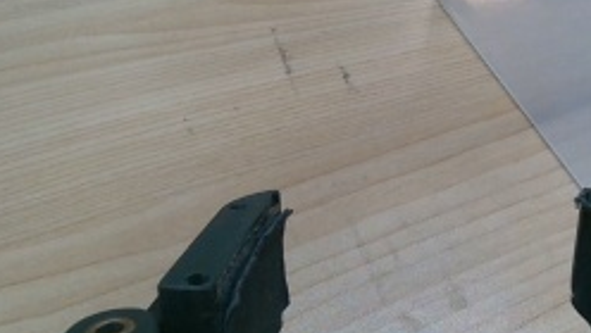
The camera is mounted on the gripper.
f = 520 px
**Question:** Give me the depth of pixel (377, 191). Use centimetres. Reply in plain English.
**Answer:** The z-distance from the camera to pixel (377, 191) is 17.7 centimetres.

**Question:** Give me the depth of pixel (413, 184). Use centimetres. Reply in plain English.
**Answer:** The z-distance from the camera to pixel (413, 184) is 17.6 centimetres.

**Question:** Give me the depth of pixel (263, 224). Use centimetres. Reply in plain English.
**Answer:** The z-distance from the camera to pixel (263, 224) is 9.2 centimetres.

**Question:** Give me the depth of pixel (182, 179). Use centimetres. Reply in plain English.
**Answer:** The z-distance from the camera to pixel (182, 179) is 18.9 centimetres.

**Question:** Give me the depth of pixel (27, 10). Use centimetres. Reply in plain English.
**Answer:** The z-distance from the camera to pixel (27, 10) is 25.2 centimetres.

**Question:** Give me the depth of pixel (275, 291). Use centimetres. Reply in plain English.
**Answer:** The z-distance from the camera to pixel (275, 291) is 9.5 centimetres.

